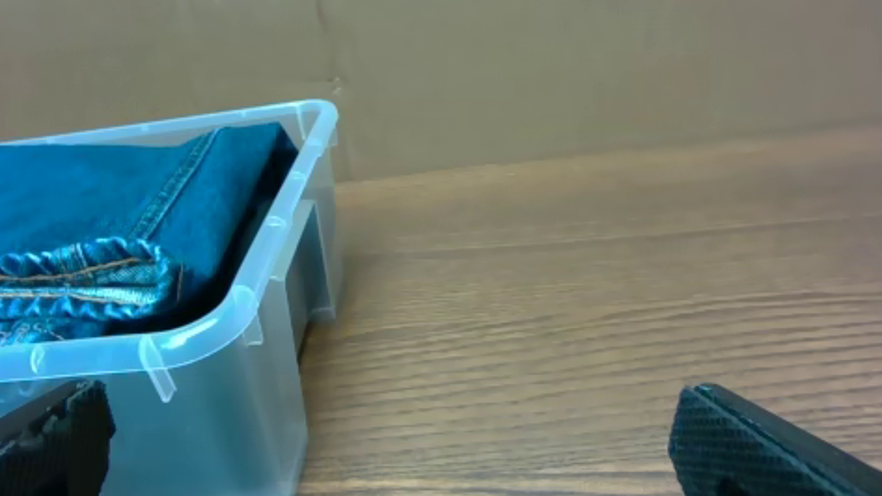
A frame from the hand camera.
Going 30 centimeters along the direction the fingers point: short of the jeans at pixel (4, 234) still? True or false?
False.
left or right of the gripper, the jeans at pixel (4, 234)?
Left.
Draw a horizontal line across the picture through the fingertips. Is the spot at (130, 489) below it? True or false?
True.
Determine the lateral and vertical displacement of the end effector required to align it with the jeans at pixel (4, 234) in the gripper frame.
Left: 20.6 centimeters, down: 8.1 centimeters.
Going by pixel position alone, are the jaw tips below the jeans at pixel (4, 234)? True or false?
True.
